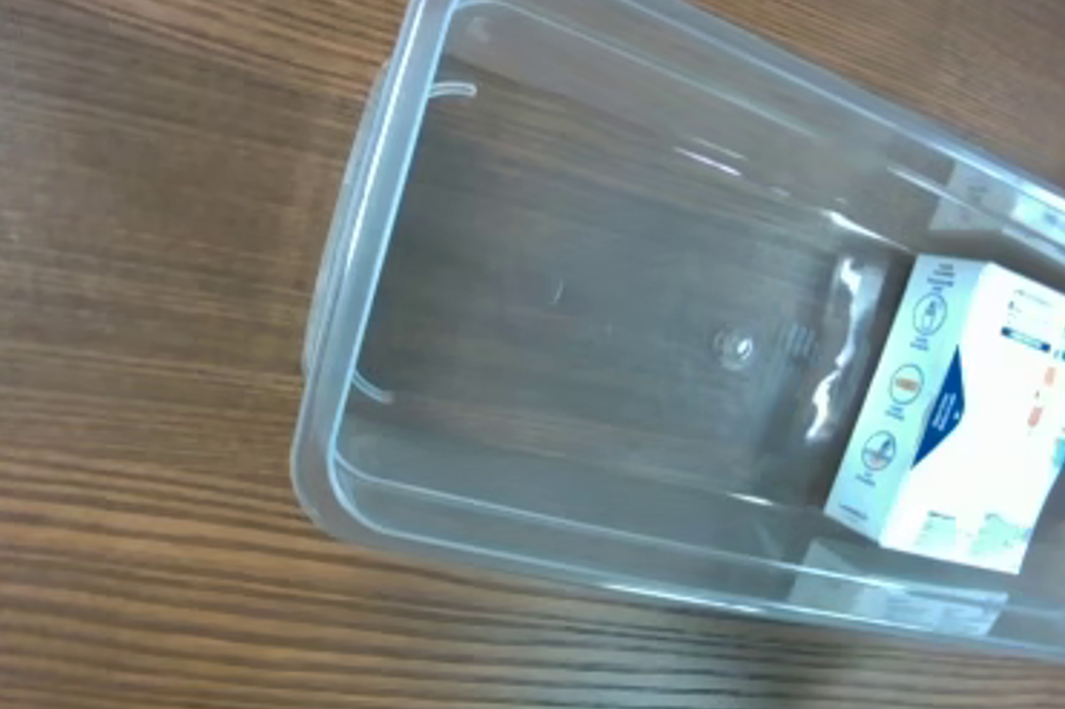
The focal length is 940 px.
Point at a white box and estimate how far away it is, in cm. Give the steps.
Pixel: (1003, 345)
Endpoints: (910, 551), (1026, 279)
Size in the image = √((1026 - 910)² + (551 - 279)²) = 296 px
Actual size ≈ 10.5 cm
Depth = focal length × actual size / size in the image = 940 × 10.5 / 296 = 33.3 cm
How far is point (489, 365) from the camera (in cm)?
30.7
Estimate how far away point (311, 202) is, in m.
0.272
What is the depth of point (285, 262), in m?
0.275
